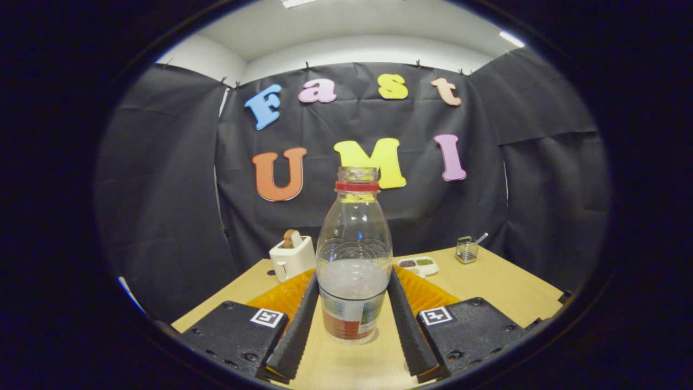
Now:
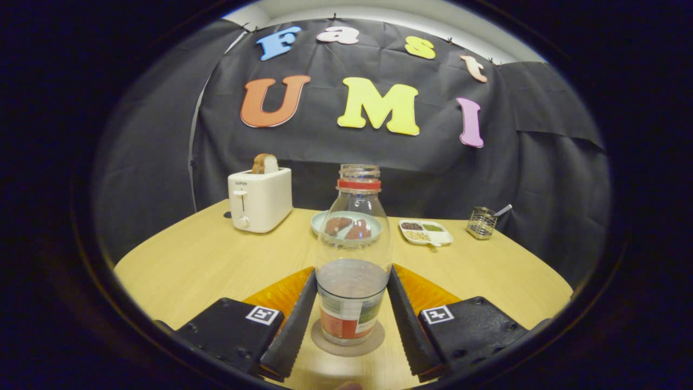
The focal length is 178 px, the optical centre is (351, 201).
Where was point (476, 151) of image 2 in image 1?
[461, 182]
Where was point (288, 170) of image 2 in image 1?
[309, 238]
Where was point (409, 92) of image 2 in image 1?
[391, 145]
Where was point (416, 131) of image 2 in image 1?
[403, 182]
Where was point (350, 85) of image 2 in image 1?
[341, 152]
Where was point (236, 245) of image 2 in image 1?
hidden
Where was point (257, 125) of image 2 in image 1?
[275, 200]
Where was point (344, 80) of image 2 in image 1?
[335, 146]
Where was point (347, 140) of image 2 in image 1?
hidden
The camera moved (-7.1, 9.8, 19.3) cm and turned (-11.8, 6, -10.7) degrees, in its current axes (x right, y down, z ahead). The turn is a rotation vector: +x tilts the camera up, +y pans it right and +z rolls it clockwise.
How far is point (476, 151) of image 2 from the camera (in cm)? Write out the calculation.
Match in image 1: (461, 182)
Lens distortion: too large to triangulate
Depth ≈ 71.9 cm
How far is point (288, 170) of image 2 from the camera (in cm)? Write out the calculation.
Match in image 1: (309, 238)
Lens distortion: too large to triangulate
Depth ≈ 54.1 cm
